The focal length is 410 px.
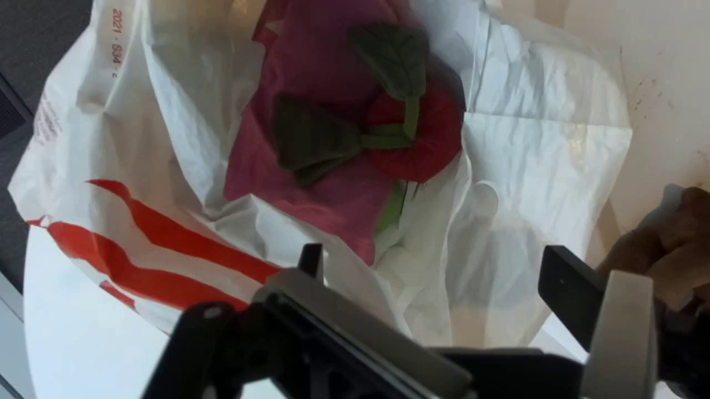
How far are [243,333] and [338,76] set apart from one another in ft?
0.854

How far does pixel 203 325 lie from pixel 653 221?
1.108 feet

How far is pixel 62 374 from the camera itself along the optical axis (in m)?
0.472

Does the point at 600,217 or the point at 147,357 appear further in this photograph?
the point at 147,357

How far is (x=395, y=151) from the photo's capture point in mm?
327

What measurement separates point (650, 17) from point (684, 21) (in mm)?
26

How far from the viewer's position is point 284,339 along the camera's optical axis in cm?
10.9

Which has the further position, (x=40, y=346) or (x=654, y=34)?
(x=40, y=346)

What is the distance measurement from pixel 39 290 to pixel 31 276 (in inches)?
0.69

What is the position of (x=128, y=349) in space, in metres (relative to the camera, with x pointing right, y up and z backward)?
(-0.255, -0.165, -0.456)

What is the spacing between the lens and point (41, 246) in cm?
42.9

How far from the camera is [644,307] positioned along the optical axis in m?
0.110

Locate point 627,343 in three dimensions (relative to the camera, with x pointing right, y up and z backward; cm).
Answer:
(5.9, -3.1, -8.9)

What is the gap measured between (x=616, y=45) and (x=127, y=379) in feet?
1.863

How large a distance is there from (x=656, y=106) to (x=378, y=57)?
0.665 feet

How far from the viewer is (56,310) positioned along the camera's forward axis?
1.482 ft

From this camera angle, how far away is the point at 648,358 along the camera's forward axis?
0.280 feet

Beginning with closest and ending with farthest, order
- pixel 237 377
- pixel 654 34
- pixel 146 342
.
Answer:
1. pixel 237 377
2. pixel 654 34
3. pixel 146 342

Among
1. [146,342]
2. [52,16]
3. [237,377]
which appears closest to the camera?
[237,377]

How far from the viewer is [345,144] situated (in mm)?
320

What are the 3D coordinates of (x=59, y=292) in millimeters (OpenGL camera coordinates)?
(-325, -99, -446)

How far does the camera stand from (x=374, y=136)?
32.6 cm

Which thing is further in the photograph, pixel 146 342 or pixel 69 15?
pixel 69 15
